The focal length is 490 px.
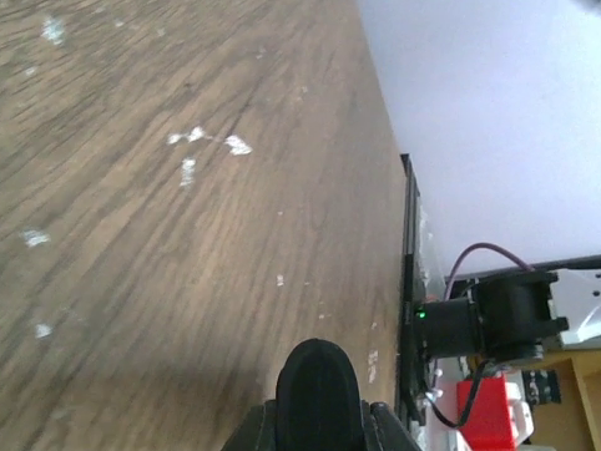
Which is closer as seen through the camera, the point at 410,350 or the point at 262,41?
the point at 262,41

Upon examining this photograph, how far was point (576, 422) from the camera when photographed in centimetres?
348.2

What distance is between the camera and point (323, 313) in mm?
305

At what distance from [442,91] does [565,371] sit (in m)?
3.924

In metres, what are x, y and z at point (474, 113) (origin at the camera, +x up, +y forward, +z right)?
(0.156, 0.687, 0.244)

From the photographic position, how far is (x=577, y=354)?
387.5 cm

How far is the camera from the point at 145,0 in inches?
7.60

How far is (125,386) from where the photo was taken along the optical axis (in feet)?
0.471

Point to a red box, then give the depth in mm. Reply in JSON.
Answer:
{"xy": [486, 432], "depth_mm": 711}

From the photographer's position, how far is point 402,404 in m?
0.444

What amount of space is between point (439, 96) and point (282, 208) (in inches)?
18.86

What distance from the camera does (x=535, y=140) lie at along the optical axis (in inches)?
27.44

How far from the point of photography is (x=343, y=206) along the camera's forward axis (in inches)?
15.34

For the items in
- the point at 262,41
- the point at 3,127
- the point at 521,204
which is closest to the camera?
the point at 3,127

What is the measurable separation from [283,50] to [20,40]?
0.695 feet

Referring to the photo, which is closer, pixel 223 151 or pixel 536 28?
pixel 223 151

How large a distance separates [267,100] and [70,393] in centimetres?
20.0

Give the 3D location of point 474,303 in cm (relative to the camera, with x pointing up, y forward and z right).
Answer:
(-8.0, 48.9, 17.8)
